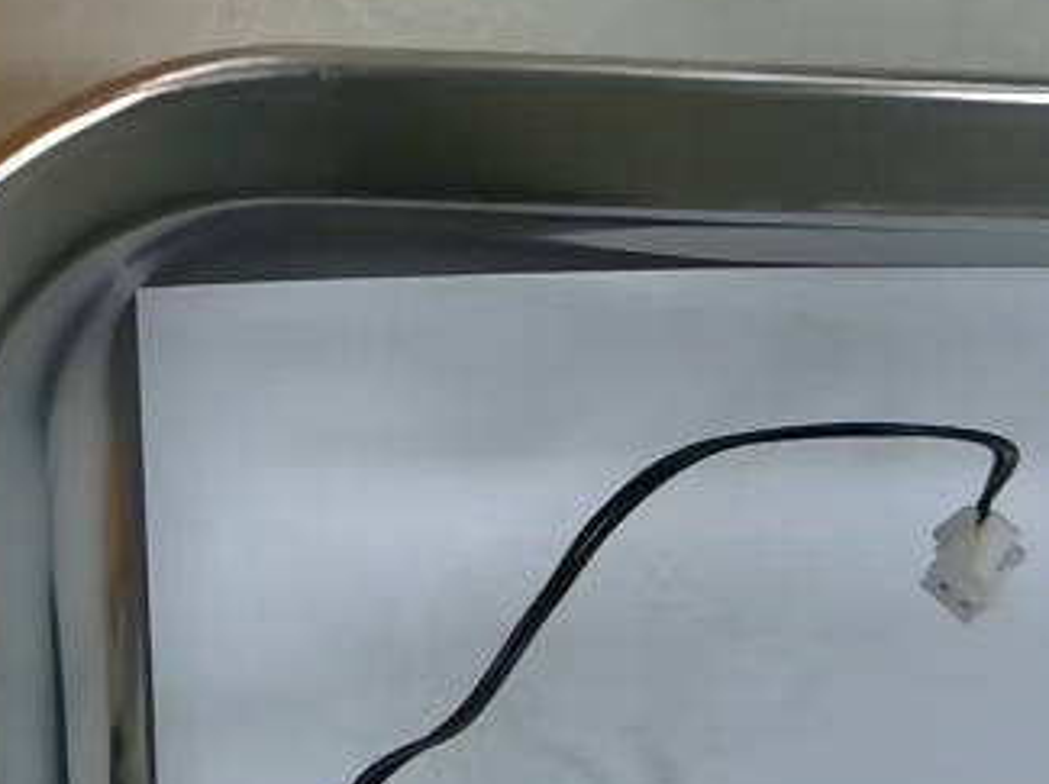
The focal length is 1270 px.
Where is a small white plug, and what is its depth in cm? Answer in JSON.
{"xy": [966, 566], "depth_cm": 15.1}
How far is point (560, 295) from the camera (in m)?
0.136
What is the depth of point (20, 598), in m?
0.120
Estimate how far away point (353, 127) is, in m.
0.101
